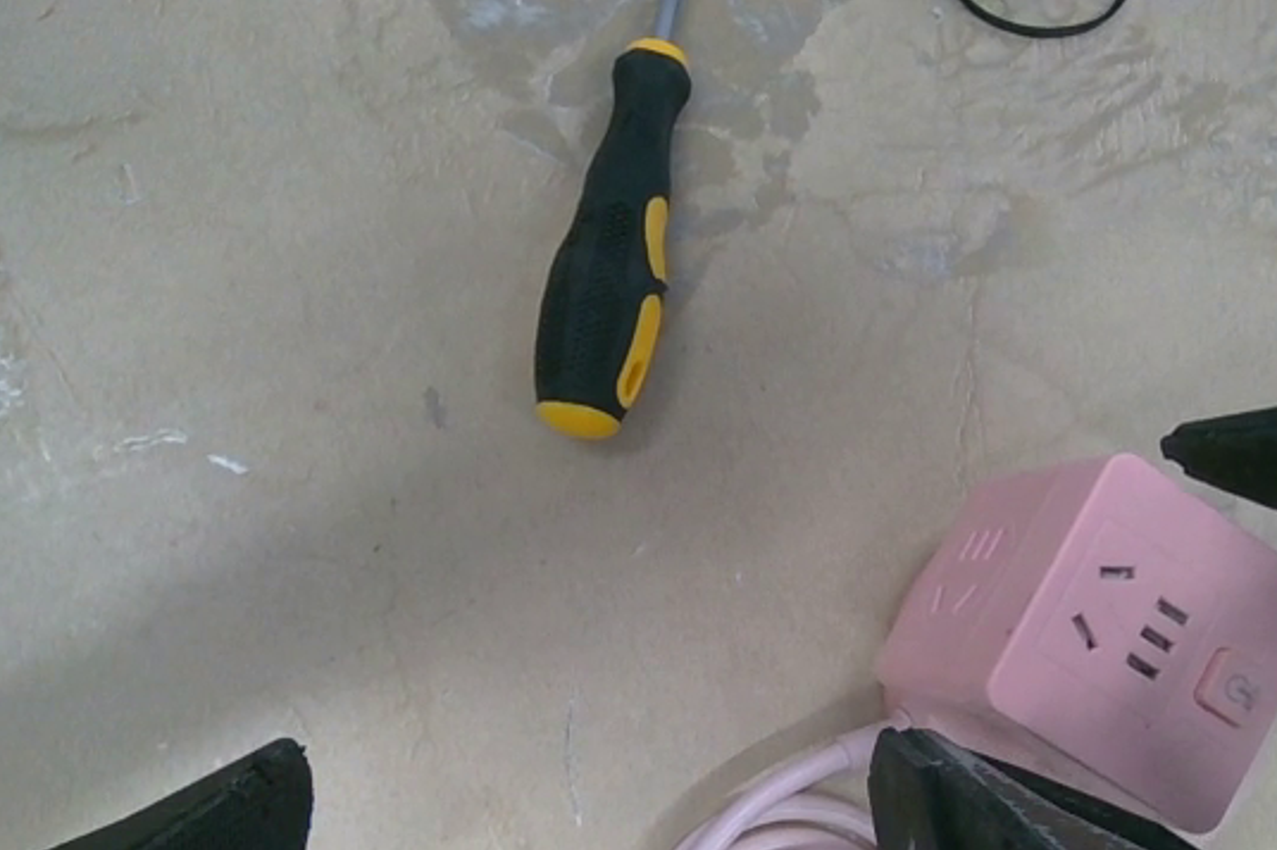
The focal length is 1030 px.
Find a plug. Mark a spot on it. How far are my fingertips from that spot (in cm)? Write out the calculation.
Where the fingertips would meet: pixel (606, 746), depth: about 14.8 cm
Plug: pixel (1104, 629), depth: about 19.9 cm
Forward = object depth - fingertip depth = 19.9 - 14.8 = 5.1 cm
Right of the fingertips: about 9.4 cm
Down from the fingertips: about -1.4 cm
Distance = sqrt(forward^2 + right^2 + down^2) = sqrt(5.1^2 + 9.4^2 + (-1.4)^2) = 10.8 cm
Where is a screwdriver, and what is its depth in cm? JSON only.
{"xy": [606, 277], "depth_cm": 24.2}
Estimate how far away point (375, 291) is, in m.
0.261
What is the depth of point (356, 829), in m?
0.260
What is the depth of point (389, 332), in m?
0.262
